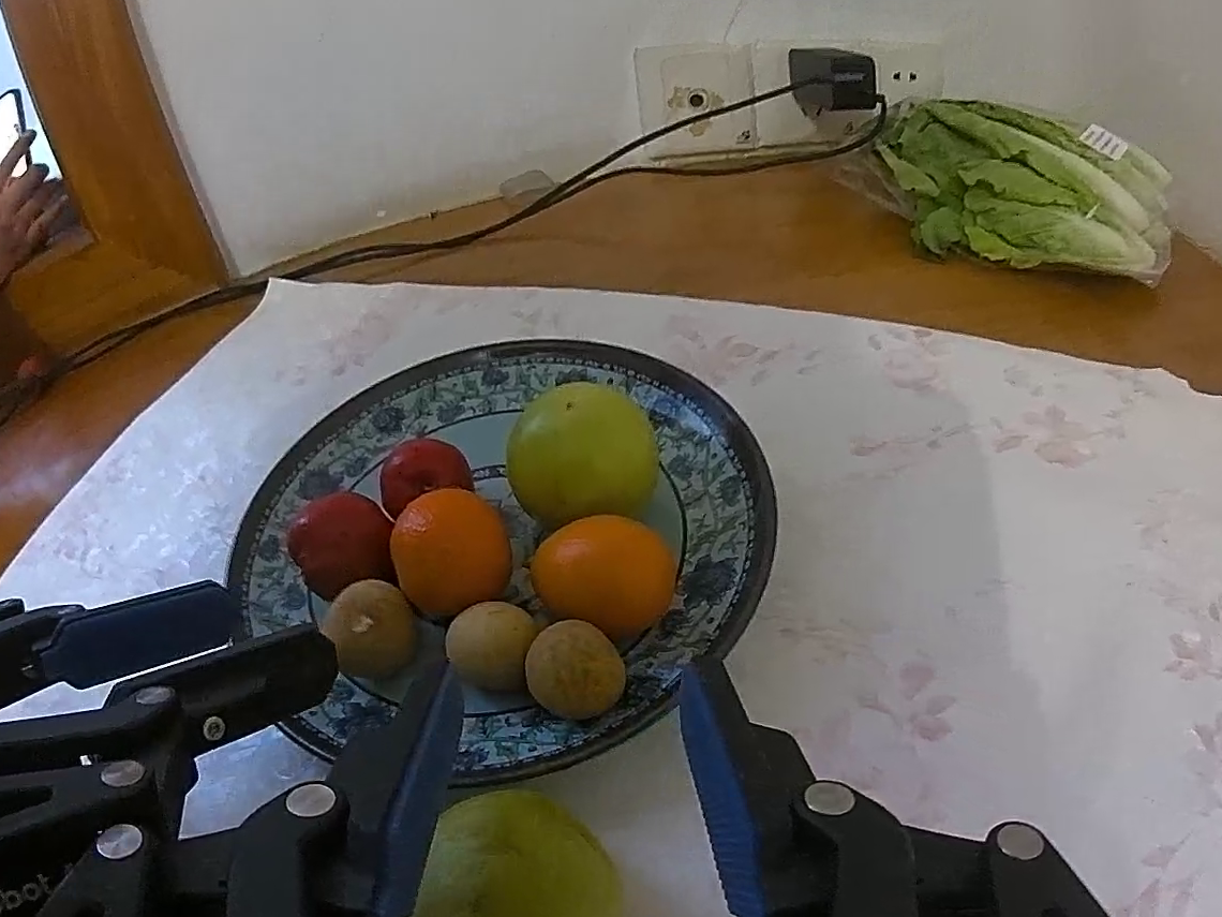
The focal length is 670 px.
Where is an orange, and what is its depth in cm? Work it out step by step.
Location: (451, 551)
Endpoints: (434, 491), (465, 607)
Size in pixels = sqrt((465 - 434)^2 + (607 - 491)^2) = 120 px
Real size ≈ 3.2 cm
Depth = focal length * real size / size in pixels = 670 * 3.2 / 120 = 17.9 cm
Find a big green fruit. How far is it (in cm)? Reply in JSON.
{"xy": [517, 910], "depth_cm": 10.4}
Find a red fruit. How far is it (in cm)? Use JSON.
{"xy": [338, 542], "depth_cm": 18.4}
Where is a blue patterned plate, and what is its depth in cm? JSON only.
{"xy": [713, 507], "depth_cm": 19.9}
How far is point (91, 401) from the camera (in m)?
0.366
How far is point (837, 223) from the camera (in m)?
0.351
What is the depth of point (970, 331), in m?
0.265
